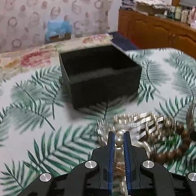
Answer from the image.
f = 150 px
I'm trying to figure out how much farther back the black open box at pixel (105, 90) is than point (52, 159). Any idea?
6.4 centimetres
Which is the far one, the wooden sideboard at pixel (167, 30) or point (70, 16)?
point (70, 16)
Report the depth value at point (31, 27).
171.3 centimetres
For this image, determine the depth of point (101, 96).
24.6 centimetres
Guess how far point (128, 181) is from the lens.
6.6 centimetres
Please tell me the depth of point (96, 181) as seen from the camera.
6.8 centimetres
